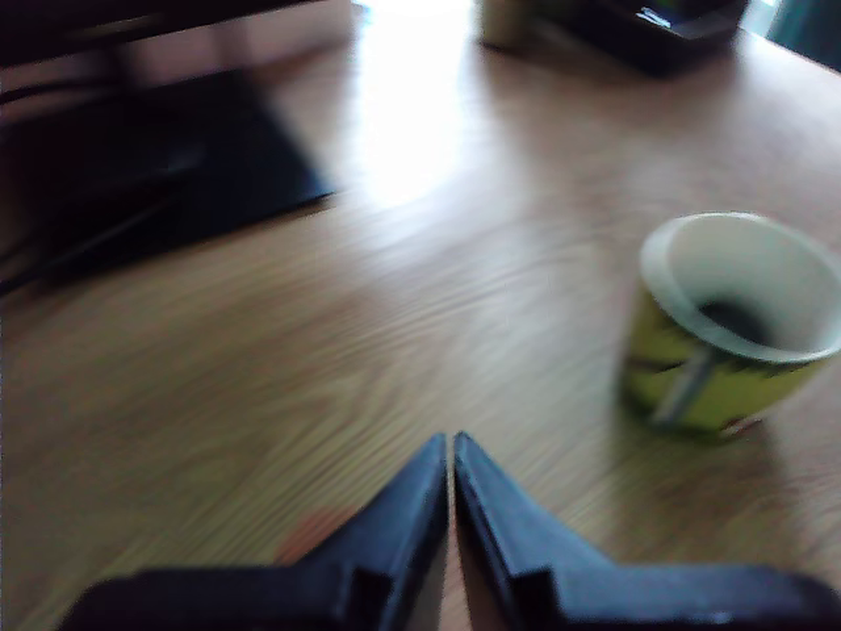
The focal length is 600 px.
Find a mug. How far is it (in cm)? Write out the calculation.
Pixel: (737, 321)
Endpoints: (719, 435), (754, 215)
Size in pixels = √((754 - 719)² + (435 - 215)²) = 223 px
Physical size ≈ 10.2 cm
Distance from the camera = focal length × physical size / size in pixels = 600 × 10.2 / 223 = 27.4 cm
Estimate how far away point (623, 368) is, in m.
0.305
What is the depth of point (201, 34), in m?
0.455
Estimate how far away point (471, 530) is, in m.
0.100
